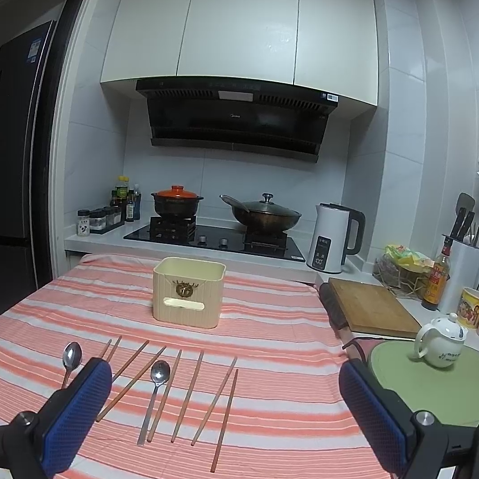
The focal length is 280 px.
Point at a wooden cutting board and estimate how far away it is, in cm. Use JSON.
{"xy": [372, 310], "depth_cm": 64.3}
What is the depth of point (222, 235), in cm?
130.6
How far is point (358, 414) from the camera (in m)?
0.09
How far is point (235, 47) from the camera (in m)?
0.87
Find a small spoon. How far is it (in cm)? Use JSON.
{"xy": [160, 371], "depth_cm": 45.6}
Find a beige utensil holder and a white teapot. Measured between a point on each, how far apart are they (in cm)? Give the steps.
Beige utensil holder: pixel (187, 285), depth ≈ 60.8 cm
White teapot: pixel (439, 342), depth ≈ 40.0 cm
Gap across the image ≈ 50.6 cm
Depth gap = 60.8 - 40.0 = 20.8 cm
Straight-line distance = sqrt(gap across the image^2 + depth gap^2) = sqrt(50.6^2 + 20.8^2) = 54.7 cm
